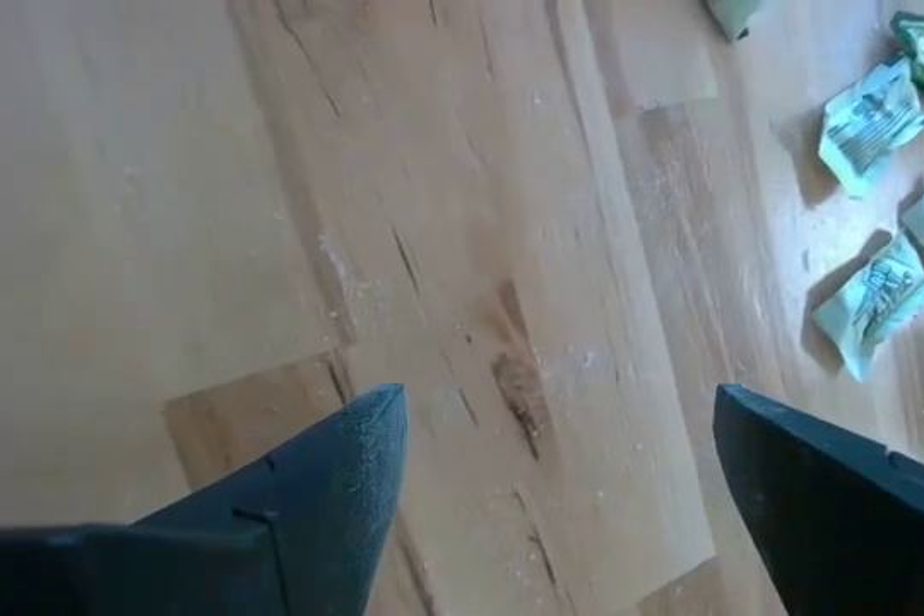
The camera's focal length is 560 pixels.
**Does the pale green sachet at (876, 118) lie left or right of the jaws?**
right

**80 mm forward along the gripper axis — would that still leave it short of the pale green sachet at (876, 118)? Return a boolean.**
true

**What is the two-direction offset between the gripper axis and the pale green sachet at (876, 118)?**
right: 125 mm / up: 50 mm

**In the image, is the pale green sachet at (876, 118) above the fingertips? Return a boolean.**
true

